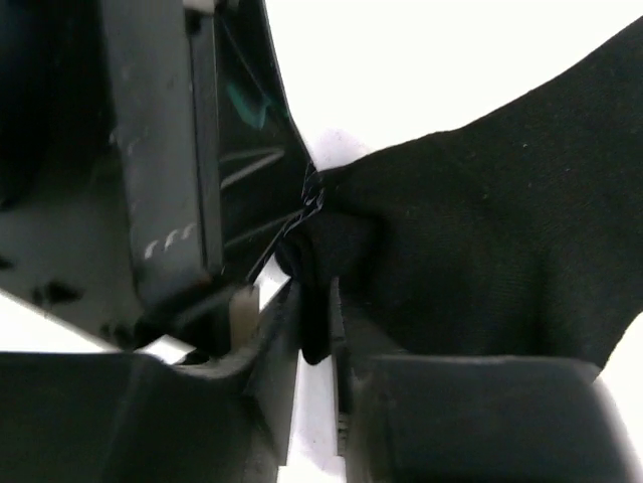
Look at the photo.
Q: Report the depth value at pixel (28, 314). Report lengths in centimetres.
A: 17.0
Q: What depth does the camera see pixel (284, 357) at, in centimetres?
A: 11.7
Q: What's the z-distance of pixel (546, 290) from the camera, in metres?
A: 0.141
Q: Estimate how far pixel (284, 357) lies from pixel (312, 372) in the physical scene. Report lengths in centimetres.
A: 4.1
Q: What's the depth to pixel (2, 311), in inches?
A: 6.7
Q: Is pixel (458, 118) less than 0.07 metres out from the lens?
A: No
